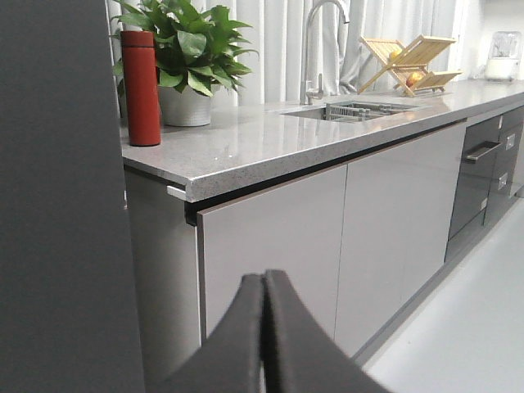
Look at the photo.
To stop the potted plant from being pushed sideways into the light-grey cabinet fronts, which side of the potted plant should a stopper go on, left or right, as the camera sees it?
=> right
Of the light-grey cabinet fronts or the potted plant, which would a right-moving sweep hit last?
=> the light-grey cabinet fronts
